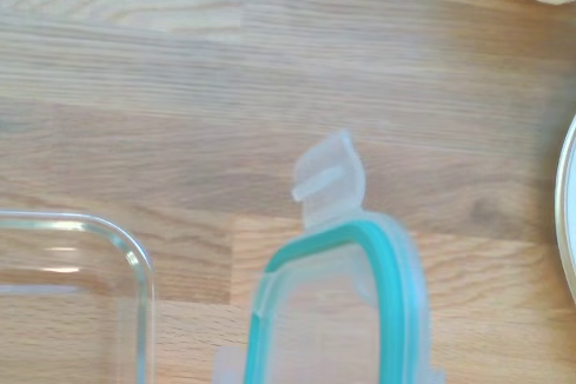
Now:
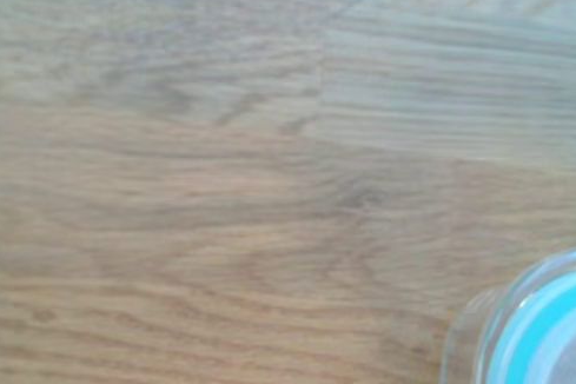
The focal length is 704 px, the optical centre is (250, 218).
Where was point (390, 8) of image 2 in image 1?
[11, 15]
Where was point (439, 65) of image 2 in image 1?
[45, 48]
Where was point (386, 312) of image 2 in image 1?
[3, 195]
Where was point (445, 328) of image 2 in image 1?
[46, 205]
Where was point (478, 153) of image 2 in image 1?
[73, 100]
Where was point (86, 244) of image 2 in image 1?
out of view
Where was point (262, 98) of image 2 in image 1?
out of view
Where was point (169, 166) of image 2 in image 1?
out of view
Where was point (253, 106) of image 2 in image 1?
out of view
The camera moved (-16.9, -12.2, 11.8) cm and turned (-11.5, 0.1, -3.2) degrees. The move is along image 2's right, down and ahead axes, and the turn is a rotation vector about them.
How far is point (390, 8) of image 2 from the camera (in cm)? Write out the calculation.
Same point in image 1: (11, 15)
Lens distortion: small
Without the rotation = (11, 15) rotated by (11.5, -0.1, 3.2) degrees = (6, -165)
Shift in x = 6 - 390 = -384 px
Pixels from centre = 6 - 250 = -244 px
Depth = (focal length * move right - pixels from centre * move ahead) / shift = (704 * (-16.9) - (-244) * 11.8) / (-384) = (-11897.6 - (-2879.2)) / (-384) = -9018.4 / (-384) = 23.5 cm
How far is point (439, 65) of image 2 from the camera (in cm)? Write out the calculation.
Same point in image 1: (45, 48)
Lens distortion: small
Without the rotation = (45, 48) rotated by (11.5, -0.1, 3.2) degrees = (43, -124)
Shift in x = 43 - 439 = -396 px
Pixels from centre = 43 - 250 = -207 px
Depth = (focal length * move right - pixels from centre * move ahead) / shift = (704 * (-16.9) - (-207) * 11.8) / (-396) = (-11897.6 - (-2442.6)) / (-396) = -9455 / (-396) = 23.9 cm
